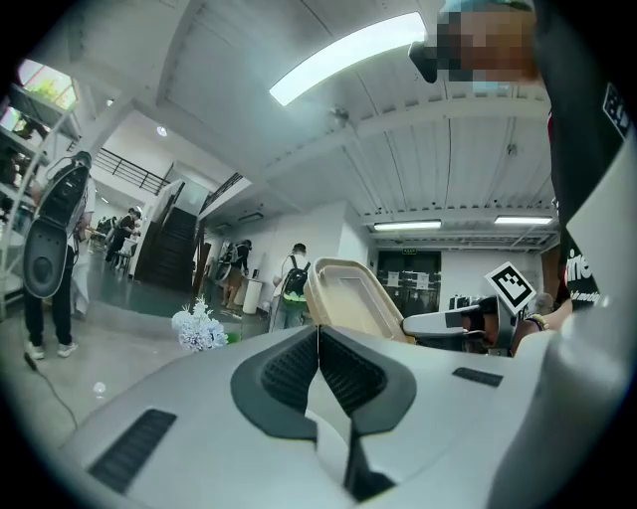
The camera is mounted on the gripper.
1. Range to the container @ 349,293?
22cm
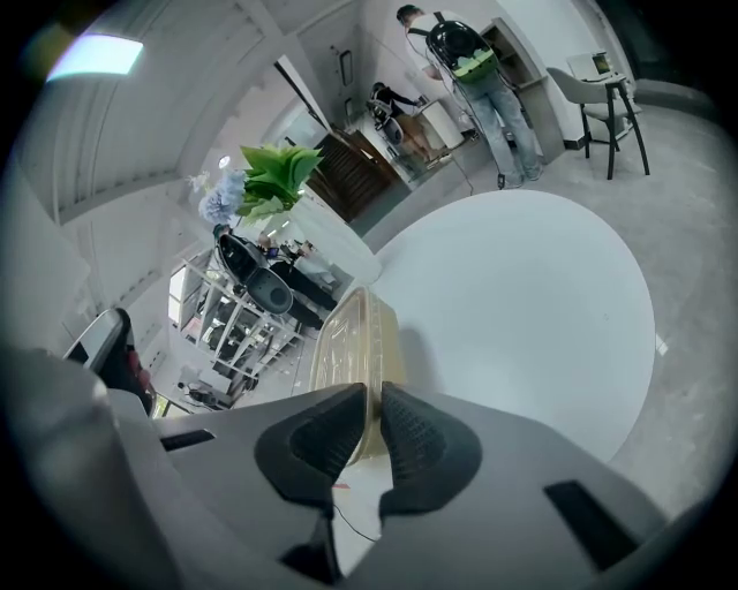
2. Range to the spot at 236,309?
204cm
